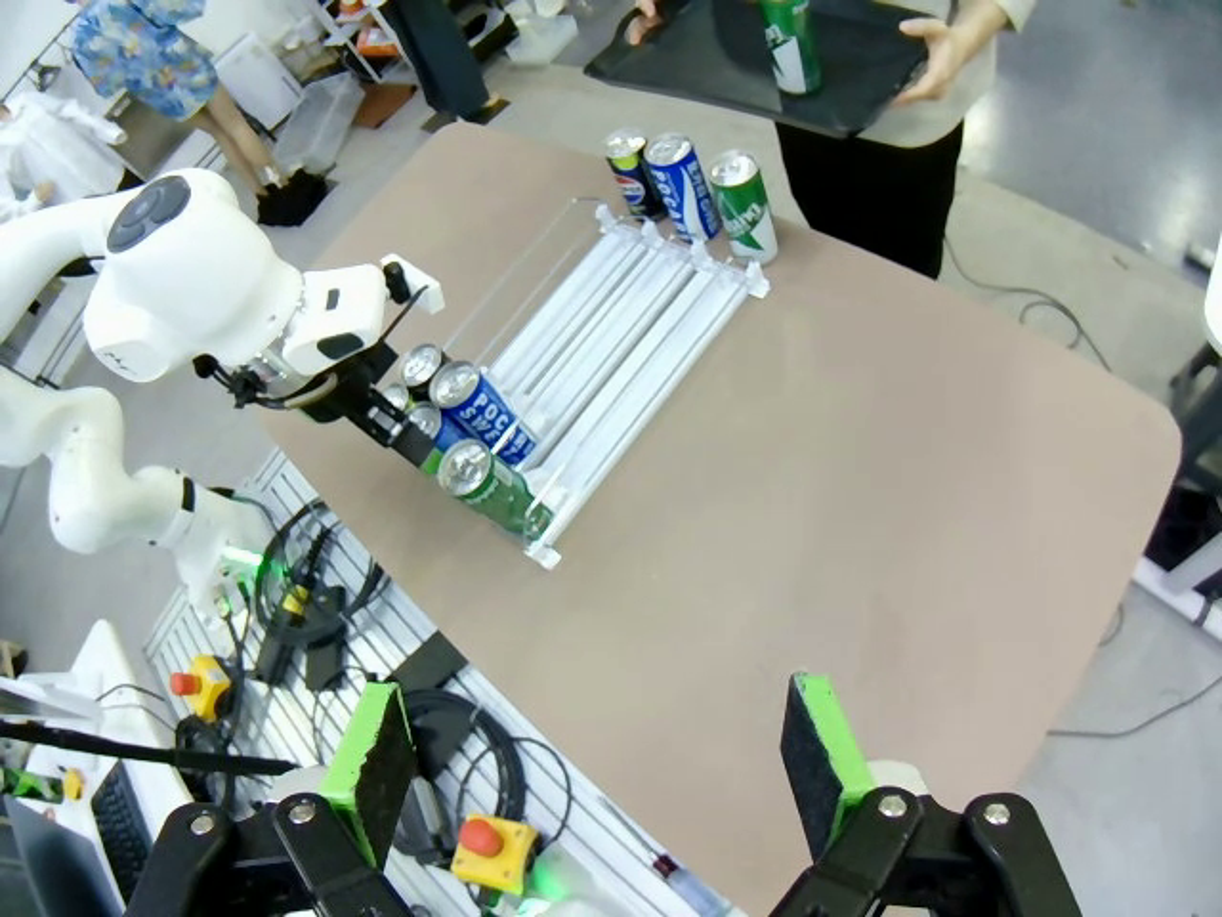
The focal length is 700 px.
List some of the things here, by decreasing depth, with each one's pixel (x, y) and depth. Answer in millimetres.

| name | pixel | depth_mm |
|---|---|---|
| clear plastic bin | [314, 136] | 2763 |
| clear plastic bin | [602, 316] | 780 |
| blue soda can | [673, 161] | 669 |
| blue soda can | [459, 390] | 624 |
| blue soda can | [440, 428] | 624 |

